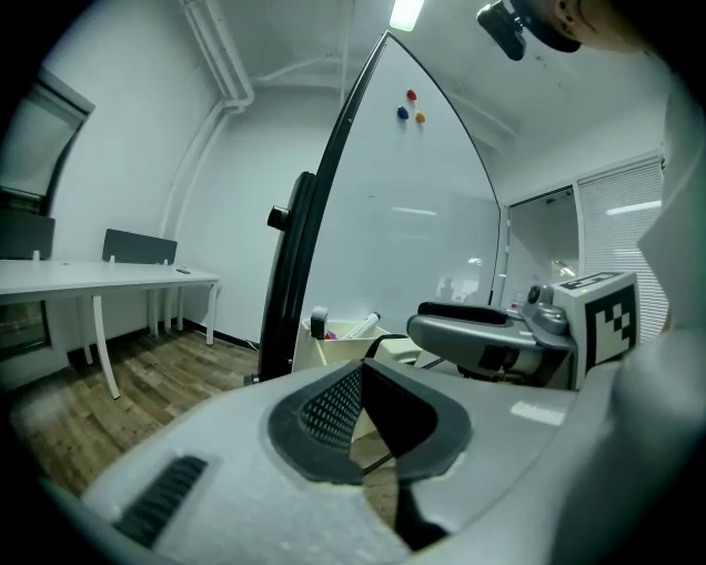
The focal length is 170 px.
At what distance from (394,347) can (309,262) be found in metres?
0.134

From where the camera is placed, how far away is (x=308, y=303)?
20.0cm

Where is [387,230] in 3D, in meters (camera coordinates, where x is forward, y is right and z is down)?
(0.257, 0.056, -0.084)

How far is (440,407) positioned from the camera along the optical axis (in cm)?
5.0

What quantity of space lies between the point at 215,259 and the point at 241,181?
33.59 inches

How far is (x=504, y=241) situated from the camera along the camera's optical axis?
166.0 centimetres

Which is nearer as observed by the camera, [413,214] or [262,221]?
[413,214]

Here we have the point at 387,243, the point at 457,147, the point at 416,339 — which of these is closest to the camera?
the point at 416,339

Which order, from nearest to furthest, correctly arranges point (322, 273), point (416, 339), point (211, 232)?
point (416, 339)
point (322, 273)
point (211, 232)

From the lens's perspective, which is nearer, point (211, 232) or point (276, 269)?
point (276, 269)

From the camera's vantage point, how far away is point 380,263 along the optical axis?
25.8cm

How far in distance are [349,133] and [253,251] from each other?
1.655 meters

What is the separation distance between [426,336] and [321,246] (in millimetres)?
150

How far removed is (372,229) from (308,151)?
187.9 cm

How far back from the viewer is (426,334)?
11.8 centimetres

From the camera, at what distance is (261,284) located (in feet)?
5.150

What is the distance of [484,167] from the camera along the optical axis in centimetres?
60.3

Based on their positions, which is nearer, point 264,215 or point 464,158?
point 464,158

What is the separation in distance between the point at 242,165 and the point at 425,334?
7.152 ft

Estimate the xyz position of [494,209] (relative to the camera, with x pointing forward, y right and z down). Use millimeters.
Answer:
(763, 840, -434)

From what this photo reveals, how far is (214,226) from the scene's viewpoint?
1.409 meters

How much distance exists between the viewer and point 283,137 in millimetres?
1407

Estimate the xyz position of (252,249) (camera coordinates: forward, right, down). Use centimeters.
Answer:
(151.2, -100.2, -32.9)
